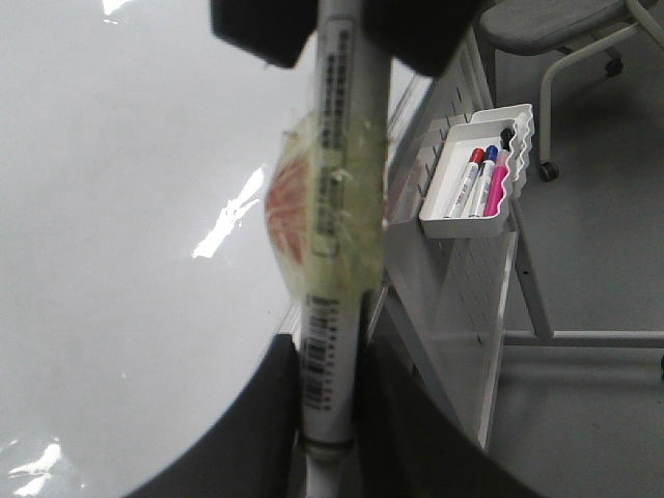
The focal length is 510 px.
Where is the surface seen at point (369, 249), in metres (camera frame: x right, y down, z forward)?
(0.008, 0.004, 0.103)

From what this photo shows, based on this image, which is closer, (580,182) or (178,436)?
(178,436)

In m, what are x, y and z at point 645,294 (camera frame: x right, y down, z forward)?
(0.749, 0.158, 1.236)

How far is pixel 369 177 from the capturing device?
10.1cm

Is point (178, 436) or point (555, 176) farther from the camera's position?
point (555, 176)

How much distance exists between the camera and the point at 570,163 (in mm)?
1737

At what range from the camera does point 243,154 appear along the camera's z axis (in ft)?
1.10

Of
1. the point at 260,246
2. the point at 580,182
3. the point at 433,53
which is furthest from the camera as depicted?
the point at 580,182

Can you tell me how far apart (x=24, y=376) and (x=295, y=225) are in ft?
0.56

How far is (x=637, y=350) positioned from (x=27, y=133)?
4.067ft

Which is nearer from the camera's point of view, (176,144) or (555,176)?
(176,144)

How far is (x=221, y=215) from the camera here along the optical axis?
0.30 metres

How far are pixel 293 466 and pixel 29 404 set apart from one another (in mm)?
171

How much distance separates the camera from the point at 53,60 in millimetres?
294

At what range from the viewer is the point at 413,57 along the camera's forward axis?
3.77 inches

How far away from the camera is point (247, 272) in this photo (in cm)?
29.3

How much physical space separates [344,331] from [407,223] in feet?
1.42

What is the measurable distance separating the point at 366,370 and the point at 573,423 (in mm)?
1151

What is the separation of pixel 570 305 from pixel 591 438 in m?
0.35

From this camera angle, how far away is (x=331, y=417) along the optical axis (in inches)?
4.11

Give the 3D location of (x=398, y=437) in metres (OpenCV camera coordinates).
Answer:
(0.010, 0.030, 0.075)

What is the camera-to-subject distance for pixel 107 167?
0.28 m

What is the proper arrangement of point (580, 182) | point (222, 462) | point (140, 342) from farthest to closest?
point (580, 182), point (140, 342), point (222, 462)
